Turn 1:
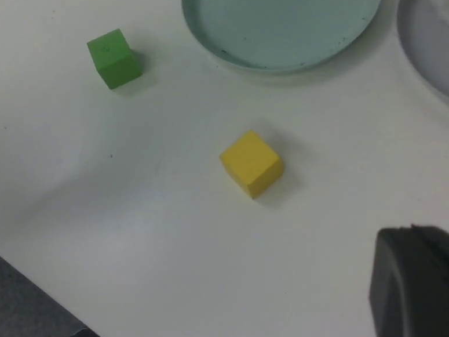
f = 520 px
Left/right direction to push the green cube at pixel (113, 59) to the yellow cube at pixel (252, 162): right.
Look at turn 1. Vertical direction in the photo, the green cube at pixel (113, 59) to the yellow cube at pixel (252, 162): down.
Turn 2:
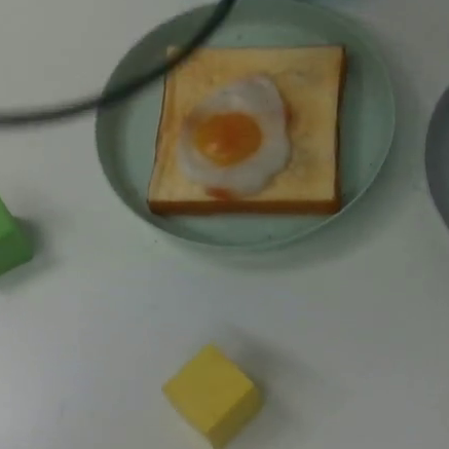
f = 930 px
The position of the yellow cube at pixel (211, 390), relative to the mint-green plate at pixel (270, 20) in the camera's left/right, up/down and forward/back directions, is 2.4 centimeters left, 22.0 centimeters down and 14.7 centimeters back.
